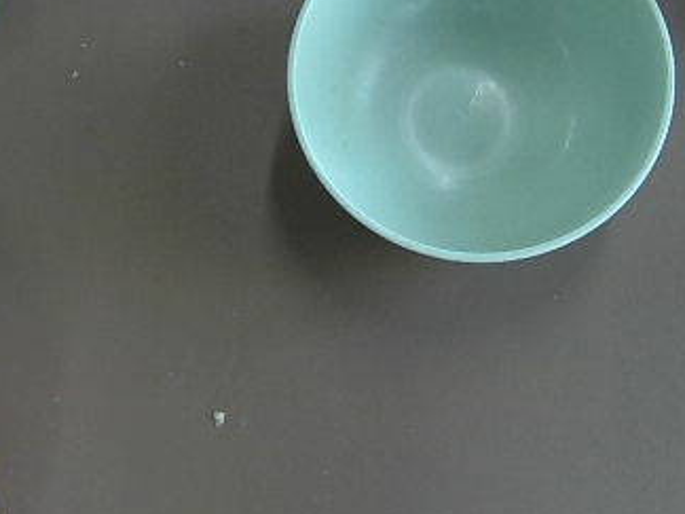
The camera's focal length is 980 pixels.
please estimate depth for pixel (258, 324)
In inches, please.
15.5 inches
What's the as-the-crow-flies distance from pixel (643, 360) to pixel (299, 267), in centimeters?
13.8 centimeters
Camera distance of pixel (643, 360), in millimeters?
387 millimeters
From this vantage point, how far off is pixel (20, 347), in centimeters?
39.7 centimeters
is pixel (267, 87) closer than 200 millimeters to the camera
no
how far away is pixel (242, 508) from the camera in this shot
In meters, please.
0.385 meters
